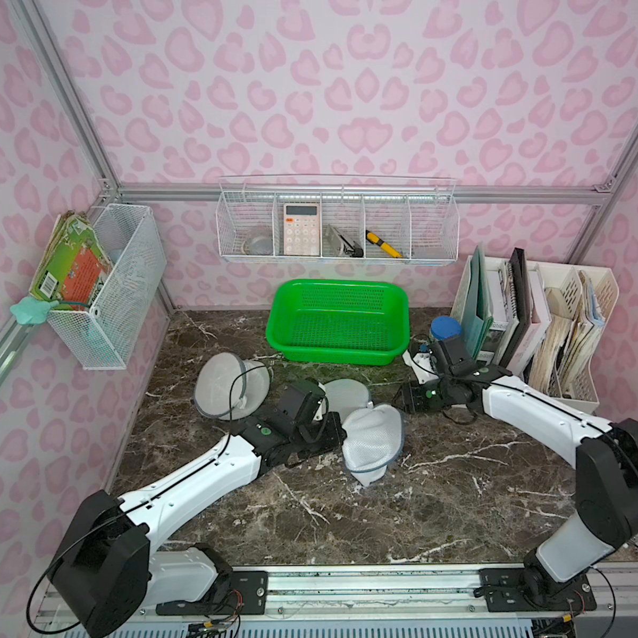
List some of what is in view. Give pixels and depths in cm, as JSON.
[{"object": "metal clips in shelf", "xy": [353, 249], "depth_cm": 93.3}, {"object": "mint green star hook", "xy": [30, 310], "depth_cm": 63.8}, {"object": "yellow black utility knife", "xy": [369, 235], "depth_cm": 100.6}, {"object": "green red booklet", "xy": [75, 262], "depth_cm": 74.8}, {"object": "round metal tin", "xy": [258, 245], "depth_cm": 94.7}, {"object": "white calculator", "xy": [301, 220], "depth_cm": 96.0}]
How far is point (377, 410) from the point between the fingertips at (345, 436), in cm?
12.6
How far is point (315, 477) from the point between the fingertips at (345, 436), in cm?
14.7
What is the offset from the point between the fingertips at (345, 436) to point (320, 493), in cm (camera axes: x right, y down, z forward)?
-5.5, 13.7, 4.9
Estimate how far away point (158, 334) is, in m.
1.227
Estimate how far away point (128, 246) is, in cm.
81.3
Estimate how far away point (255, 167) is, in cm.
94.5
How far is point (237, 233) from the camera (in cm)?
104.2
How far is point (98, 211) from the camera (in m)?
0.883
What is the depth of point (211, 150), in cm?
91.4
